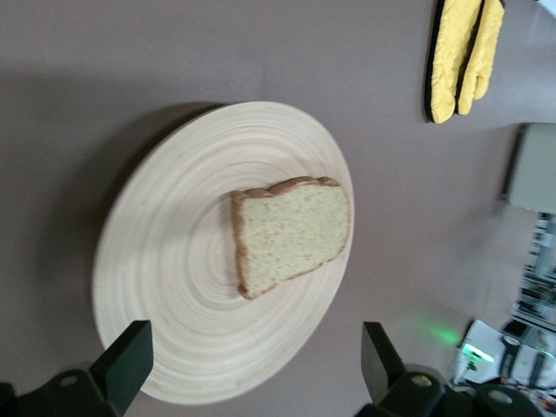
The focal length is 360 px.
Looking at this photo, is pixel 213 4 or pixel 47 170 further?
pixel 213 4

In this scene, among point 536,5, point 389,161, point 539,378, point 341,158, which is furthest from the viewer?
point 539,378

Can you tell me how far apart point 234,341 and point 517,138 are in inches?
41.33

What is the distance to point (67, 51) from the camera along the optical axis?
0.238 meters

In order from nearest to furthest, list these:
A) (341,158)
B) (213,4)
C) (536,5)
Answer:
1. (213,4)
2. (341,158)
3. (536,5)

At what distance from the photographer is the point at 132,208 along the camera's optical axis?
26.4cm

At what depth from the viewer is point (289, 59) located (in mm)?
374

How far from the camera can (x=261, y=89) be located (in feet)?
1.181

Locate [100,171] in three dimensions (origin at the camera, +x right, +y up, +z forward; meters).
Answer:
(-0.136, 0.028, 0.272)

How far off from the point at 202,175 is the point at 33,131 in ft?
0.411

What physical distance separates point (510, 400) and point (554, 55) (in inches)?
54.78

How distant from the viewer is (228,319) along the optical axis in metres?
0.380

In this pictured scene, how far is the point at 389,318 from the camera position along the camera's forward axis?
27.50 inches

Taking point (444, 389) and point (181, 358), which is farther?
point (181, 358)

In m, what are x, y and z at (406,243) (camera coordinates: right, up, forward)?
(0.243, -0.066, 0.670)

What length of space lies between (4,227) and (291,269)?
0.264 m

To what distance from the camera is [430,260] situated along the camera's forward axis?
2.554ft

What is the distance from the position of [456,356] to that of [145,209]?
1.201 meters

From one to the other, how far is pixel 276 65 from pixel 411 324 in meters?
0.663

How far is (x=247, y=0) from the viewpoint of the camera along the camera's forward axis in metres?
0.322

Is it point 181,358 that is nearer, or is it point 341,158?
point 181,358

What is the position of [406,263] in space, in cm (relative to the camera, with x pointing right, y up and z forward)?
(25.1, -10.8, 69.2)

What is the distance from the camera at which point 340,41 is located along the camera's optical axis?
419mm
